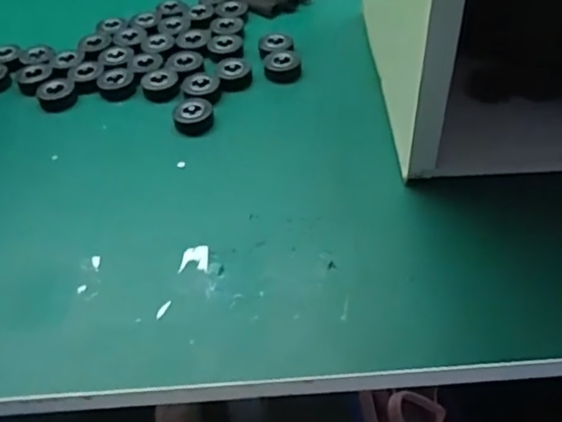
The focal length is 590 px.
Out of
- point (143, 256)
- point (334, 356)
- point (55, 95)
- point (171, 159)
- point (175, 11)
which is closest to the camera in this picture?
point (334, 356)

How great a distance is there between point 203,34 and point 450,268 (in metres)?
0.411

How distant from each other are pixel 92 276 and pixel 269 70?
0.298 metres

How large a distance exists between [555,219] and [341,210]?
0.171 metres

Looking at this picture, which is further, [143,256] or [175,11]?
[175,11]

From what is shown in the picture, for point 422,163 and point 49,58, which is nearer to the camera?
point 422,163

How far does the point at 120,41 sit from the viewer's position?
2.251ft

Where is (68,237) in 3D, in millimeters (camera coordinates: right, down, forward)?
(-172, 21, 478)

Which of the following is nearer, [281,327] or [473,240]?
[281,327]

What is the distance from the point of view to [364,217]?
470 mm

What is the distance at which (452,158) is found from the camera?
515 millimetres

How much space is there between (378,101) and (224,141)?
0.158 m

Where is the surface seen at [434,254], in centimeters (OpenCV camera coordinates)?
(11.7, 3.3, 45.0)

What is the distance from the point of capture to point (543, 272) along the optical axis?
442 millimetres

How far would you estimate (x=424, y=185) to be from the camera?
49.9 centimetres

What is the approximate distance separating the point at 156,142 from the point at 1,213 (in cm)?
15.0

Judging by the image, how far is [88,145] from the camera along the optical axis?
571mm

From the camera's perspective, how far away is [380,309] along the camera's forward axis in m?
0.412

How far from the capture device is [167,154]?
0.549m

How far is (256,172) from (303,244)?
9.6 cm

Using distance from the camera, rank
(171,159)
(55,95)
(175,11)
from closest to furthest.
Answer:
1. (171,159)
2. (55,95)
3. (175,11)

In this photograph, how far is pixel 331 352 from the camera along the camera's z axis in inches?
15.36

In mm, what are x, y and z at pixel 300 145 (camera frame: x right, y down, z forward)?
(18, -61, 543)
